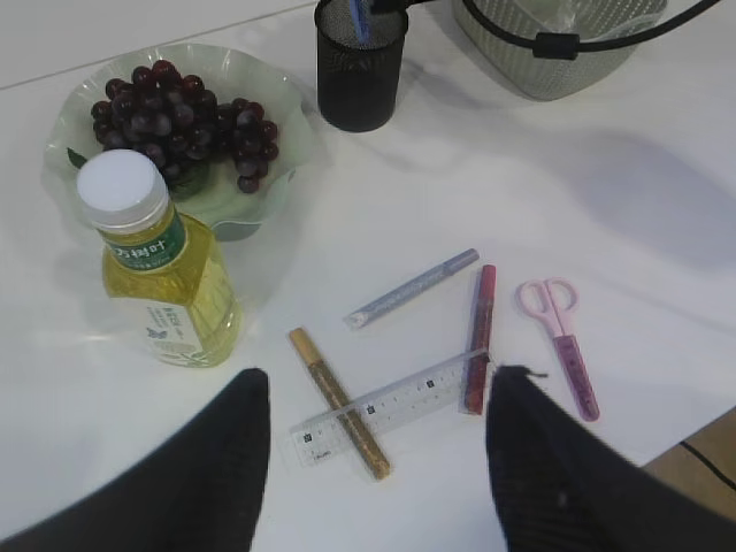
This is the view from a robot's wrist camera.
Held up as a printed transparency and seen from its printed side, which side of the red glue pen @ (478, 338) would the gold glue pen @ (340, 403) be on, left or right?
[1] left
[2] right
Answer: 1
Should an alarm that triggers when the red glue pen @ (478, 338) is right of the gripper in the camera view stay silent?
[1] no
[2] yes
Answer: 1
